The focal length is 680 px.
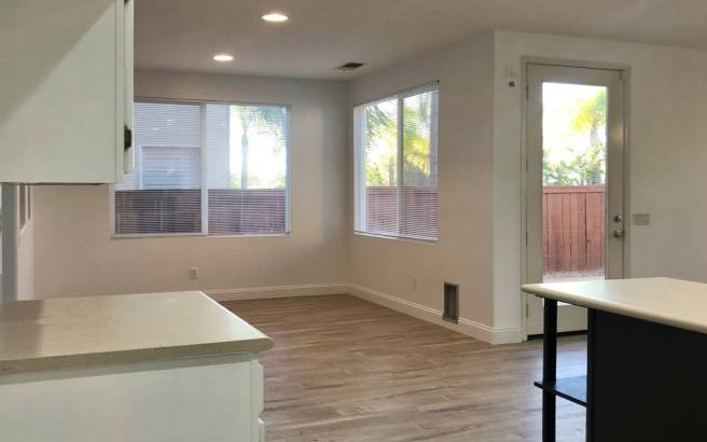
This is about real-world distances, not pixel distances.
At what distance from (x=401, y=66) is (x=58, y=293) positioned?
12.7ft

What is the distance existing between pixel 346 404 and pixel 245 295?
145 inches

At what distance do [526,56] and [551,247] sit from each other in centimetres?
148

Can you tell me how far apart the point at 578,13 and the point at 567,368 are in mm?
2340

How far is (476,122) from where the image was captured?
206 inches

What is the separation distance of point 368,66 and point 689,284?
4292mm

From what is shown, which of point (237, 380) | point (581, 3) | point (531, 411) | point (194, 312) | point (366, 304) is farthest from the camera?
point (366, 304)

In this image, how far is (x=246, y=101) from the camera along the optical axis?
715cm

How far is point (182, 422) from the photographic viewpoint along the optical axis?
5.34ft

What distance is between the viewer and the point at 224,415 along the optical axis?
5.47 ft

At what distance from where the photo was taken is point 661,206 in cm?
563

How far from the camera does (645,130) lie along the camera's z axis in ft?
18.1

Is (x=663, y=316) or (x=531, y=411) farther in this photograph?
(x=531, y=411)

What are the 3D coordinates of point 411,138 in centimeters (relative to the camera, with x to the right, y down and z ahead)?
(54, -77, 632)

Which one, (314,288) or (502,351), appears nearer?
(502,351)

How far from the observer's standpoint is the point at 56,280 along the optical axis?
6431 mm

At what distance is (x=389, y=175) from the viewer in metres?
6.74

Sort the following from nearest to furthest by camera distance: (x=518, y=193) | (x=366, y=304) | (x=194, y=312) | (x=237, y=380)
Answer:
(x=237, y=380) → (x=194, y=312) → (x=518, y=193) → (x=366, y=304)

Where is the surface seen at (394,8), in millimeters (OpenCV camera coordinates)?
(267, -1372, 4363)

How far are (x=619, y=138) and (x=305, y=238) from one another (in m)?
3.41

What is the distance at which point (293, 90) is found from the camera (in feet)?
24.0

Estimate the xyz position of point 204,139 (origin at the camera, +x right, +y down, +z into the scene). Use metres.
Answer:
(-1.55, -0.85, 7.04)

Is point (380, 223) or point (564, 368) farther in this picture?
point (380, 223)
